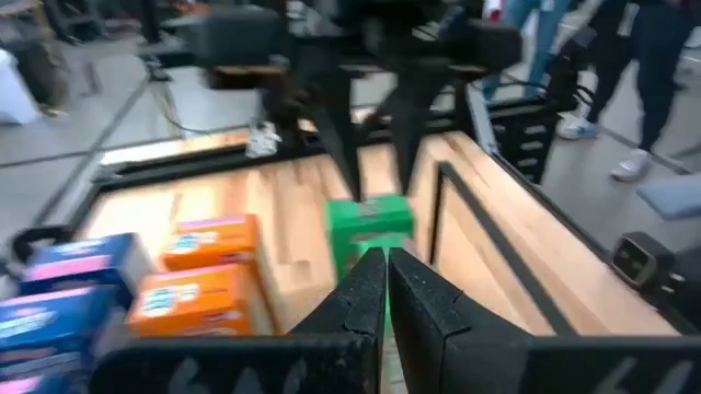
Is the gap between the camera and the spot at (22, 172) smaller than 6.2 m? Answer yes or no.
Yes.
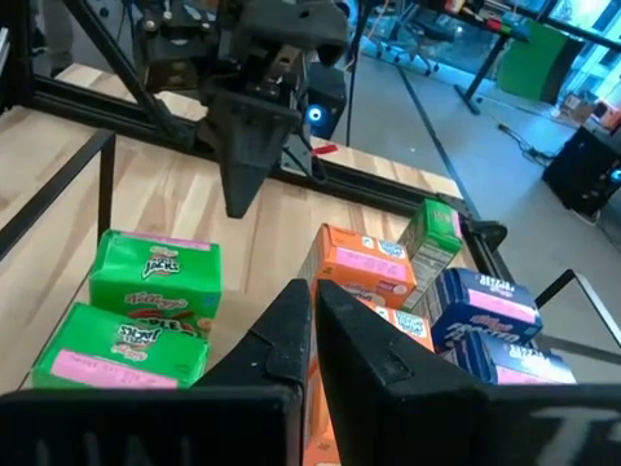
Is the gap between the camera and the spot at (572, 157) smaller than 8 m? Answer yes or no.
Yes.
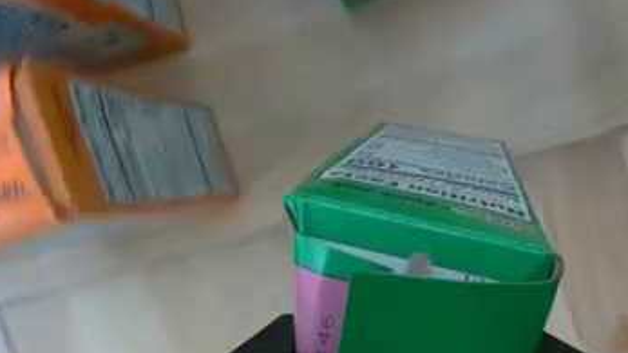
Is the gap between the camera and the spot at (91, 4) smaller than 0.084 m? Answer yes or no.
No.
